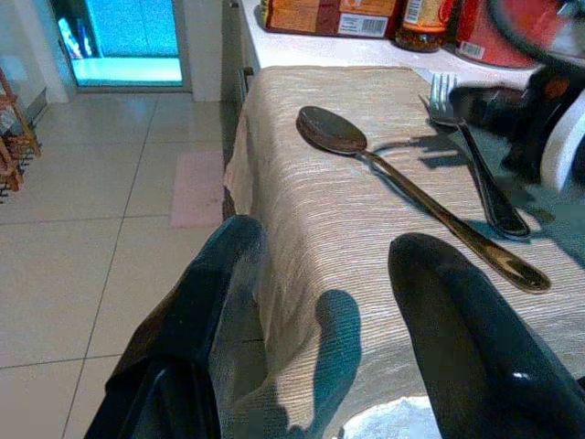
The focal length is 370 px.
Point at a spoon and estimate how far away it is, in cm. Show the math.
Pixel: (402, 182)
Edges: (298, 111), (550, 286)
Size in pixels = √((550 − 298)² + (286 − 111)²) = 307 px
Actual size ≈ 19.9 cm
Depth = focal length × actual size ÷ size in pixels = 370 × 19.9 ÷ 307 = 24.0 cm
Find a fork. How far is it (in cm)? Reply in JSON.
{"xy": [482, 178], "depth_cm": 24.3}
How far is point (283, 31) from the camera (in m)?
0.49
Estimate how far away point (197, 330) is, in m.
0.06
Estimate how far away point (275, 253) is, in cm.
22.3
